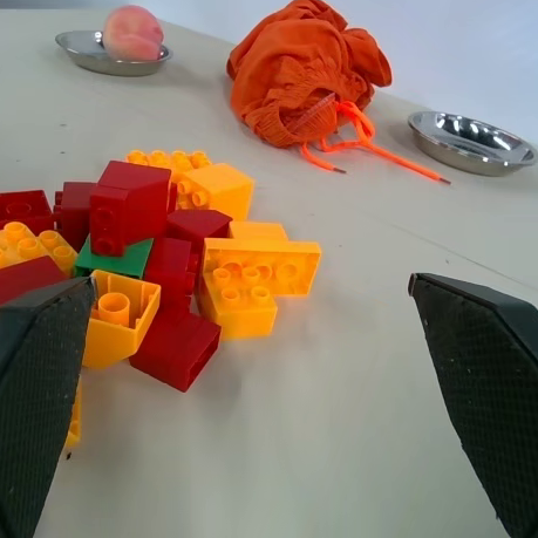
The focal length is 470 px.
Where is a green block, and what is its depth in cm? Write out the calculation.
Location: (128, 265)
Edges: (79, 256), (147, 259)
Span in pixels = sqrt((147 - 79)^2 + (259 - 256)^2) = 68 px
True span ≈ 2.9 cm
Depth = focal length * true span / span in pixels = 470 * 2.9 / 68 = 20.0 cm
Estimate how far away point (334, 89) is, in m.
0.437
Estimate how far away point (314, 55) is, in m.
0.446
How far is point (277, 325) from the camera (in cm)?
23.1
